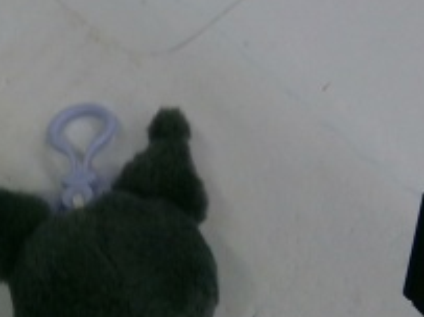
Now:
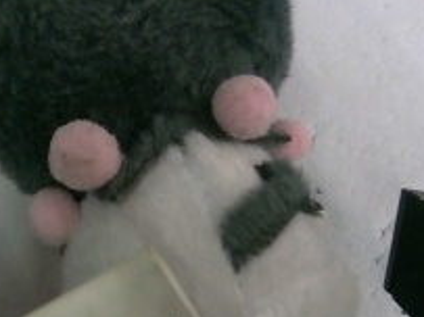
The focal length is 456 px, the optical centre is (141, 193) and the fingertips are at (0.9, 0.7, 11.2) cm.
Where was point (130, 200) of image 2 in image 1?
out of view
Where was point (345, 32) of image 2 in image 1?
[270, 236]
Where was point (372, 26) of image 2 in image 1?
[288, 232]
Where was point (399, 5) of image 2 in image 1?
[306, 214]
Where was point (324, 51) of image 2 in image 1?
[256, 250]
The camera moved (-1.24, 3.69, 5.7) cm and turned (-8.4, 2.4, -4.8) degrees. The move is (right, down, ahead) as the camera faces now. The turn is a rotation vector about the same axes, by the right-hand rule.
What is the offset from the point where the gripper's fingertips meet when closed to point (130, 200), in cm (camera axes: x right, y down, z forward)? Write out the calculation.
In image 1: out of view, so can't triangulate
Estimated depth ~ 6.1 cm
Right of the camera = (x - centre x) * depth / focal length = (130 - 141) * 6.1 / 456 = -0.1 cm
Down from the camera = (y - centre y) * depth / focal length = (200 - 193) * 6.1 / 456 = 0.1 cm
From the fingertips = (right, down, depth) - fingertips = (-0.1, 0.1, 6.1) - (0.9, 0.7, 11.2) = (-1.0, -0.6, -5.1) cm
Is that point where the fingertips would close? no
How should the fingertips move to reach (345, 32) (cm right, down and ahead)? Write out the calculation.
In image 1: (270, 236)
Lens distortion: small
Corrected for the turn = (270, 236) rotated by (8.4, -2.4, 4.8) degrees = (248, 179)
Disparity in y = 179 - 32 = 147 px
Pixels from centre = 179 - 193 = -14 px
Depth = (focal length * move down - pixels from centre * move ahead) / disparity = (456 * 3.69 - (-14) * 5.7) / 147 = (1682.64 - (-79.8)) / 147 = 1762.44 / 147 = 12.0 cm
Right of the camera = (x - centre x) * depth / focal length = (345 - 141) * 12.0 / 456 = 5.4 cm
Down from the camera = (y - centre y) * depth / focal length = (32 - 193) * 12.0 / 456 = -4.2 cm
From the fingertips = (right, down, depth) - fingertips = (5.4, -4.2, 12.0) - (0.9, 0.7, 11.2) = (4.5, -4.9, 0.8) cm
Is that point where the fingertips would close? no
